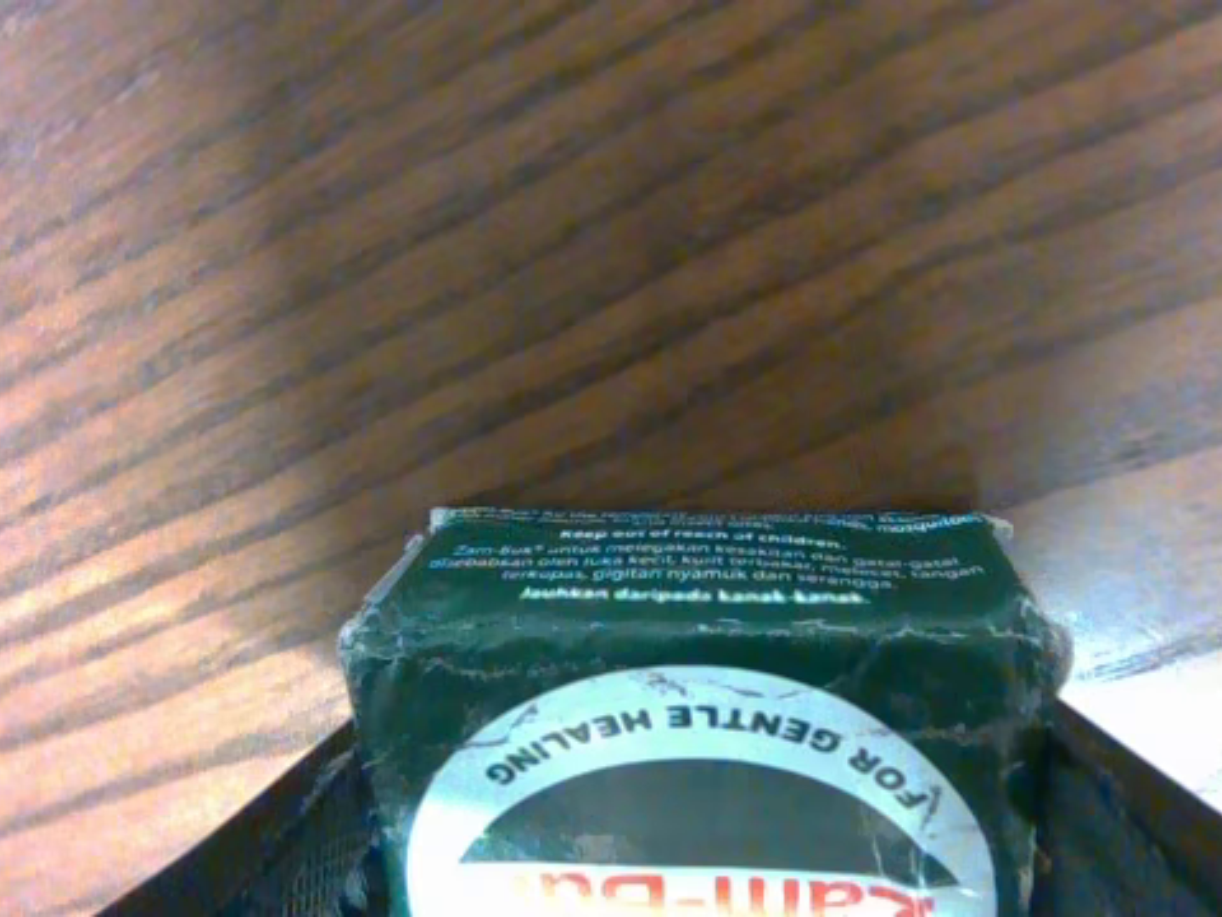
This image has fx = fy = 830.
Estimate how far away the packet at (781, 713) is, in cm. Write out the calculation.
True size ≈ 5.9 cm
Endpoints: (355, 713), (1047, 713)
Size in the image = 1047 - 355 = 692 px
Distance from the camera = focal length × true size / size in the image = 830 × 5.9 / 692 = 7.1 cm
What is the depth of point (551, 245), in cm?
8.3
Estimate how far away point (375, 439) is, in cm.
9.2
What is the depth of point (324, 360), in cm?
8.9
